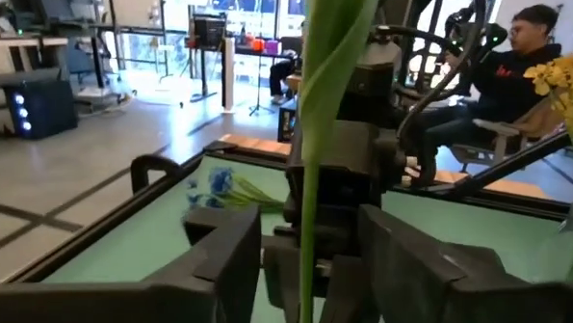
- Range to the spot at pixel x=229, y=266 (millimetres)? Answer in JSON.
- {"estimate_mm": 66}
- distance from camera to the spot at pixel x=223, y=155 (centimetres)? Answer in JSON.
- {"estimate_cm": 68.3}
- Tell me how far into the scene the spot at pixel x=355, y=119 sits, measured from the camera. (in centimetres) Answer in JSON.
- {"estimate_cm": 21.6}
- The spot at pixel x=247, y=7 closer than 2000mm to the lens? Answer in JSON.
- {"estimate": false}
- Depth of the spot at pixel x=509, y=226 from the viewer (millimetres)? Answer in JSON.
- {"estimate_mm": 520}
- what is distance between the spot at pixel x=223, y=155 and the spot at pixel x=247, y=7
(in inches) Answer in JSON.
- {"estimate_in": 161.7}
